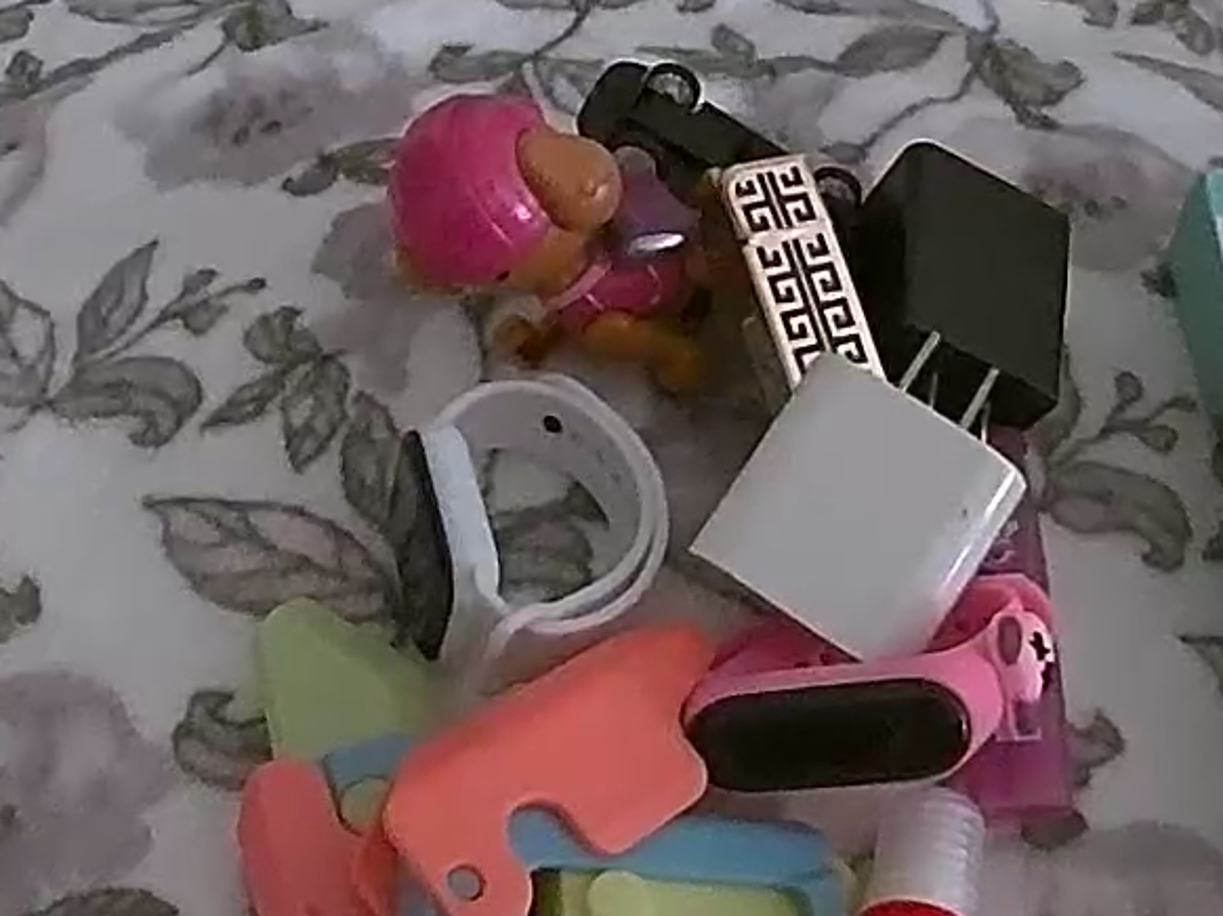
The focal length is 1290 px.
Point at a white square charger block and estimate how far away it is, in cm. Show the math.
Location: (866, 511)
Edges: (757, 449), (965, 585)
Size in pixels = sqrt((965 - 757)^2 + (585 - 449)^2) = 249 px
True size ≈ 3.9 cm
Depth = focal length * true size / size in pixels = 1290 * 3.9 / 249 = 20.2 cm
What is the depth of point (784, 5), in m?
0.315
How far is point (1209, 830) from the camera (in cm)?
20.1
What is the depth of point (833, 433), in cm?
19.5
